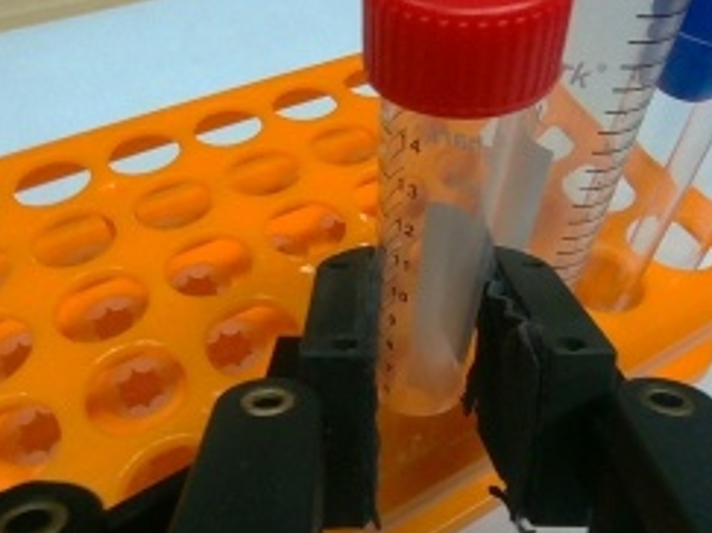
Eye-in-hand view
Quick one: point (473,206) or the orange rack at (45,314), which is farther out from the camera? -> orange rack at (45,314)
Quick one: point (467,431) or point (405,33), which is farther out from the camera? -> point (467,431)
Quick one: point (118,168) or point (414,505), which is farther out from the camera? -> point (118,168)
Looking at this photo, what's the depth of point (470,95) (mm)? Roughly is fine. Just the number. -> 53
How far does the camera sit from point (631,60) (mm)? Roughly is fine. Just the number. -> 73
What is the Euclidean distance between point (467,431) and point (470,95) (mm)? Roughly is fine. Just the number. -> 56
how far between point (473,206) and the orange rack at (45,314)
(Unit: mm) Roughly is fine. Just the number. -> 96
